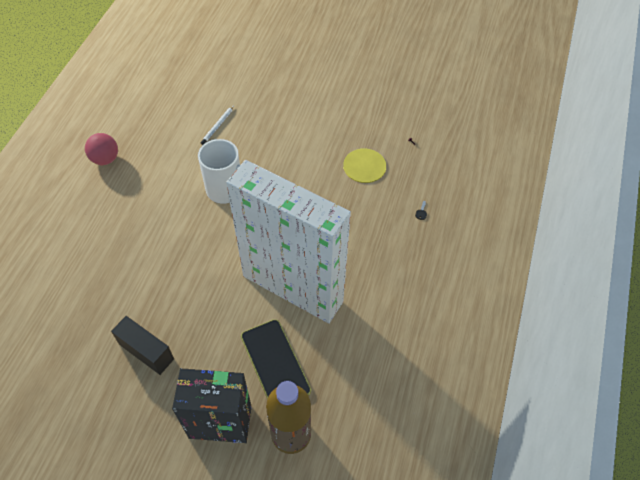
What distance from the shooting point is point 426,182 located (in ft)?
4.568

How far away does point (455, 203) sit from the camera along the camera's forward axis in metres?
1.364

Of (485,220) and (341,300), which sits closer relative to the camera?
(341,300)

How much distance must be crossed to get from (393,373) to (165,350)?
15.48 inches

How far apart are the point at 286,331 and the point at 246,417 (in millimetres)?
189

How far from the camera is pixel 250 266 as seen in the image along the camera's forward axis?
1.214 m

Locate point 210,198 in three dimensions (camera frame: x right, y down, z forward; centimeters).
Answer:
(-22.2, -8.4, 136.2)

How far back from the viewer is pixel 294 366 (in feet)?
3.822

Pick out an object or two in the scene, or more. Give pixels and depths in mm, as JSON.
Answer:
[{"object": "box", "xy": [213, 405], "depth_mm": 977}, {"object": "mug", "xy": [218, 159], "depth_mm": 1355}]

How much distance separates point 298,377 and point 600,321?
1.889 feet

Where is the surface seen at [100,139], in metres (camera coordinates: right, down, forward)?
(-0.446, -0.204, 1.361)

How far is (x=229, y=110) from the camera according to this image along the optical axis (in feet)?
4.866

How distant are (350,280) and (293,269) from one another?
0.176 meters

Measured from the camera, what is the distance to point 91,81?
5.051 ft

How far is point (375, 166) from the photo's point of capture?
1.409 m

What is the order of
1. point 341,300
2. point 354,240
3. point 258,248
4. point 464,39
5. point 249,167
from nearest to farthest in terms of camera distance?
point 249,167 → point 258,248 → point 341,300 → point 354,240 → point 464,39

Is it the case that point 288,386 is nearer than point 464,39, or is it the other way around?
point 288,386

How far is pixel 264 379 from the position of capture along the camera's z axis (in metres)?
1.152
